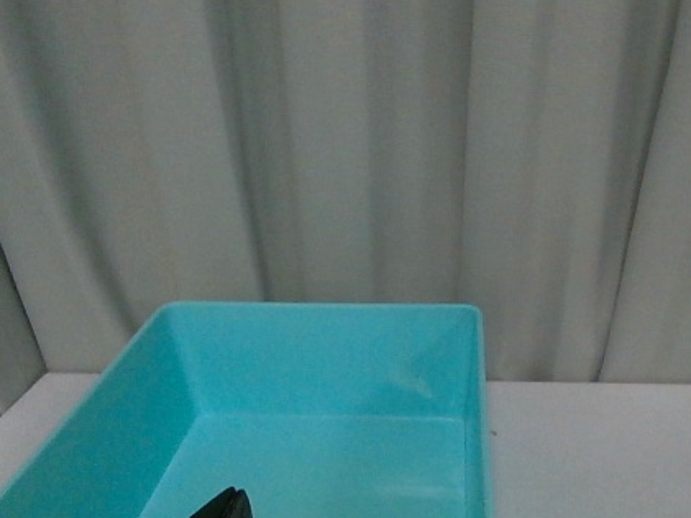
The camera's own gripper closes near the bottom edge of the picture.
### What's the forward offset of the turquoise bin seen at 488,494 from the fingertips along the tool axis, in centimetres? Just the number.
16.3

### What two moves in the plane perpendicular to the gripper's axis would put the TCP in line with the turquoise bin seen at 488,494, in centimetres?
1.2 to the right and 14.7 down

